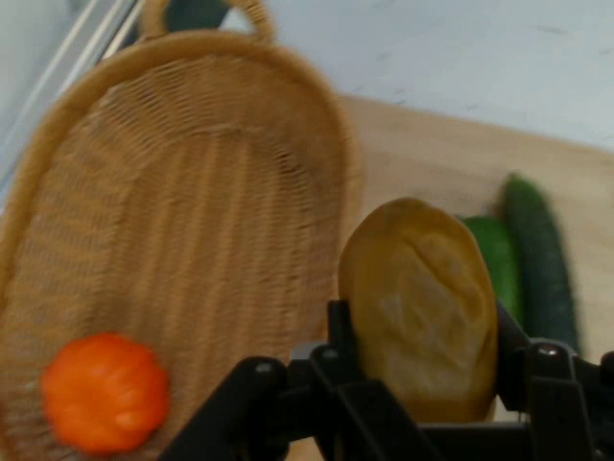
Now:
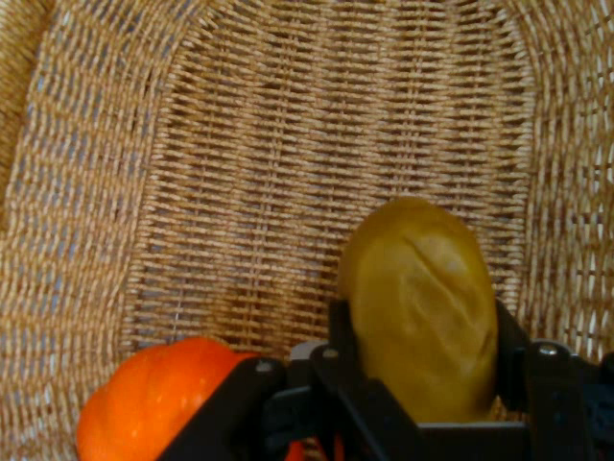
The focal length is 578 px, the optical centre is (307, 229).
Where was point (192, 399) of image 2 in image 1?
[86, 363]
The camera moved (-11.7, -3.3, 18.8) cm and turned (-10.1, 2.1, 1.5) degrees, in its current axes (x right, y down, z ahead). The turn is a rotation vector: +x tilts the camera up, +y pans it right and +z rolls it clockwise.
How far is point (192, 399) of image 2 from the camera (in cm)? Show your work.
In image 1: (86, 363)
Lens distortion: small
Without the rotation = (86, 363) rotated by (10.1, -2.1, -1.5) degrees = (70, 266)
Parallax in y = 266 - 399 = -133 px
Pixels from centre = 266 - 229 = 37 px
Depth = (focal length * move down - pixels from centre * move ahead) / parallax = (578 * (-3.3) - 37 * 18.8) / (-133) = (-1907.4 - 695.6) / (-133) = -2603 / (-133) = 19.6 cm
